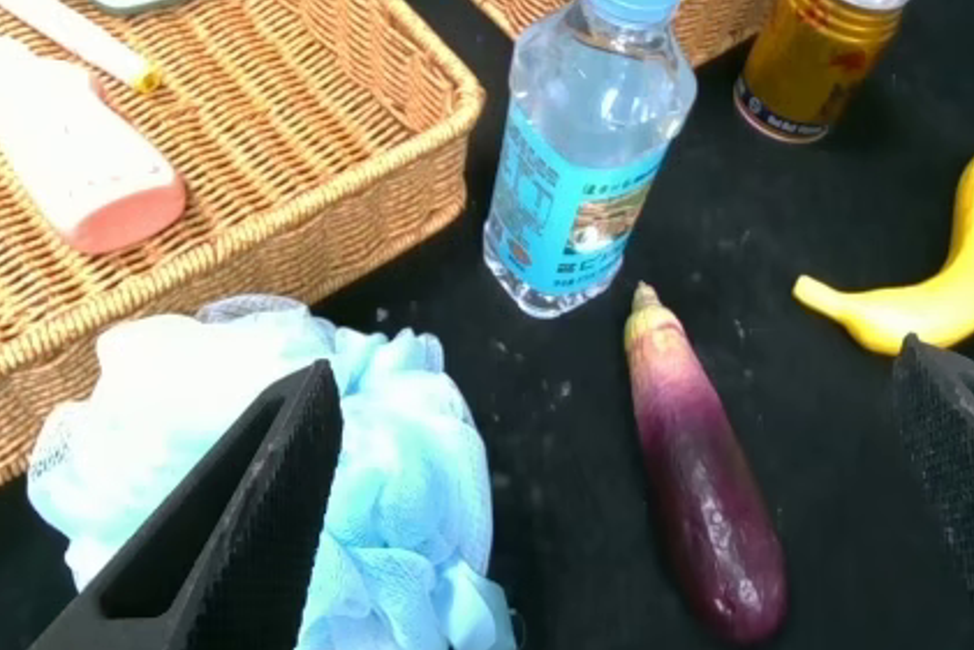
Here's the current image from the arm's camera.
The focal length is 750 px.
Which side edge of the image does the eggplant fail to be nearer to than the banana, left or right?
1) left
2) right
2
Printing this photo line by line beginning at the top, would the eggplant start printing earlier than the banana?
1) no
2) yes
1
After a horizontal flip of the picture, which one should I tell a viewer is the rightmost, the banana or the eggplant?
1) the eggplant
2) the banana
1
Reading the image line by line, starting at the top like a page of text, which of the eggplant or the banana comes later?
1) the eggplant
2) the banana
1
